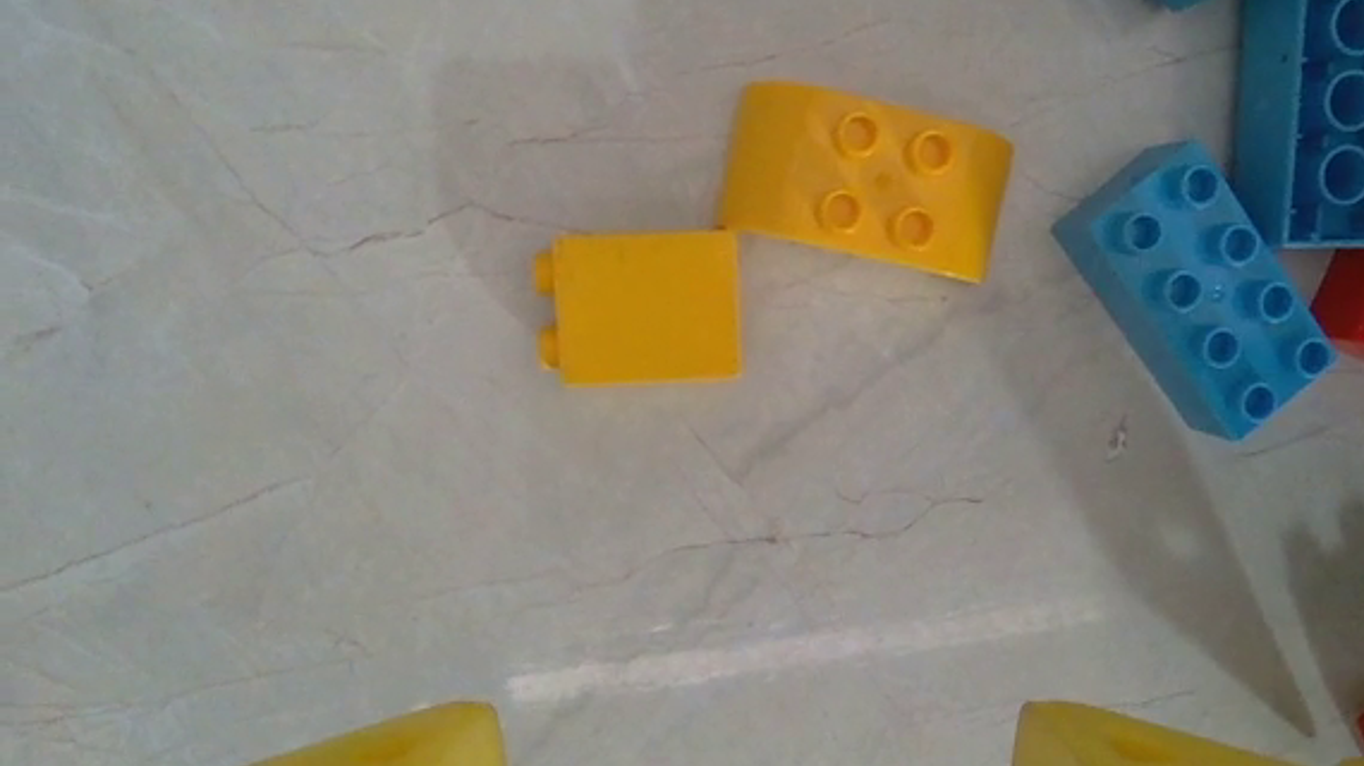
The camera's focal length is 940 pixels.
If you push the blue brick located at (1204, 302) toward the centre of the photo, on which side of it are you, right or left?
[a] right
[b] left
Answer:
a
If the gripper were lined up over the blue brick located at (1204, 302) but meant to reach the yellow lego located at (831, 171), which way should it shift in the image, right or left?
[a] left
[b] right
Answer:
a
If you index the photo as a matrix with rows counted from the top, does the yellow lego located at (831, 171) sit in a later row than the blue brick located at (1204, 302)?
[a] yes
[b] no
Answer:
b
If a horizontal line swept up the image from its bottom edge, which would it touch first, the yellow lego located at (831, 171) or the yellow brick located at (647, 302)?
[a] the yellow brick
[b] the yellow lego
Answer:
a
